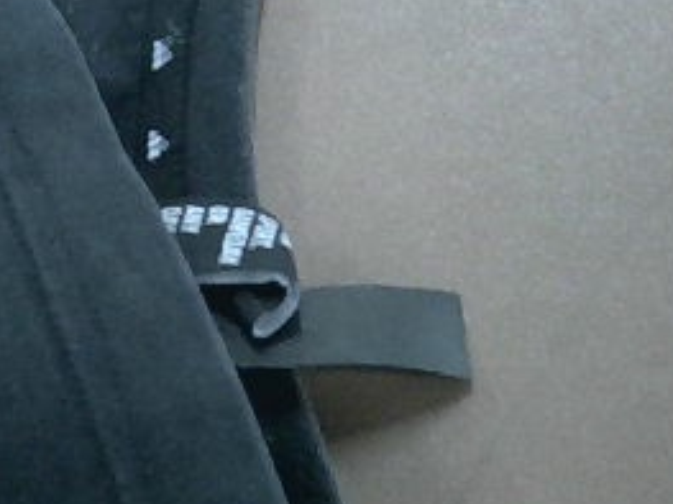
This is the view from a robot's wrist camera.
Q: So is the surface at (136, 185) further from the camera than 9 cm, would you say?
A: yes
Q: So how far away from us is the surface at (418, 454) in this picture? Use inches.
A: 7.6
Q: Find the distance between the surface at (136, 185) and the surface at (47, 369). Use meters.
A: 0.033
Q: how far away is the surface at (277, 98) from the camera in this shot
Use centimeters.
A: 22.4
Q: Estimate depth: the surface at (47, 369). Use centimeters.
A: 18.1
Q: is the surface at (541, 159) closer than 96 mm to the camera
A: no
